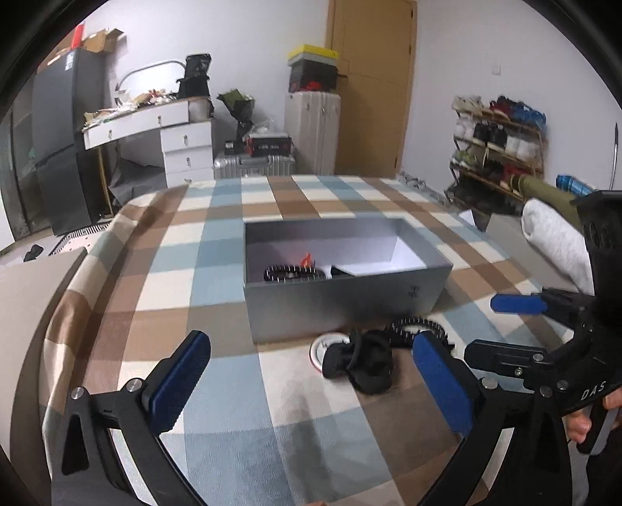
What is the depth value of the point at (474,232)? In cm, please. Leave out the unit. 42.7
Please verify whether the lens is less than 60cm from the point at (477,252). Yes
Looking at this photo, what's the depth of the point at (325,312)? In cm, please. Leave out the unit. 18.5
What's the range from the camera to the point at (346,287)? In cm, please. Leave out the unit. 17.3
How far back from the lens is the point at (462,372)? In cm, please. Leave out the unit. 7.0
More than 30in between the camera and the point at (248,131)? Yes
